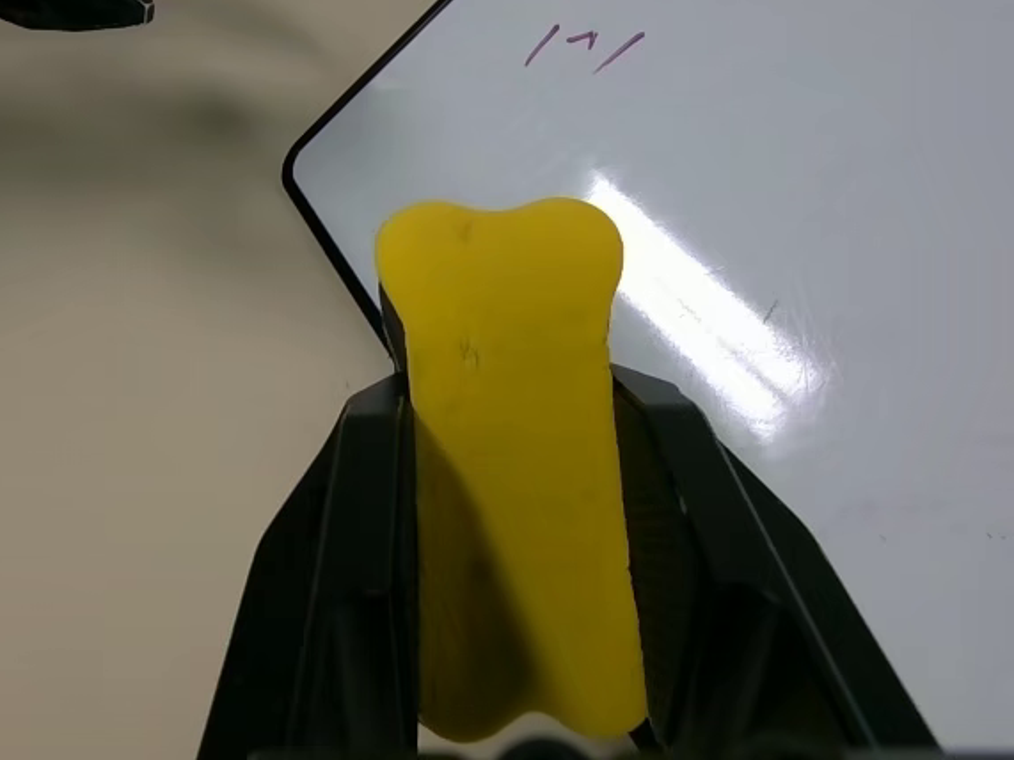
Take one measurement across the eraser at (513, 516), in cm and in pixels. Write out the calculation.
True size ~ 6.1 cm
Opposite edges: (496, 211), (524, 711)
Apparent size = sqrt((524 - 496)**2 + (711 - 211)**2) = 501 px
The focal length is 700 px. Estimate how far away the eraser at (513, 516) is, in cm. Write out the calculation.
Depth = focal length * true size / apparent size = 700 * 6.1 / 501 = 8.5 cm
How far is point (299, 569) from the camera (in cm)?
6.5
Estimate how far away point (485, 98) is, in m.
0.212
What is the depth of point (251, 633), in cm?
6.1
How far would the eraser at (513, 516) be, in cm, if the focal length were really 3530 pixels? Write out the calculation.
Depth = focal length * true size / apparent size = 3530 * 6.1 / 501 = 43.0 cm
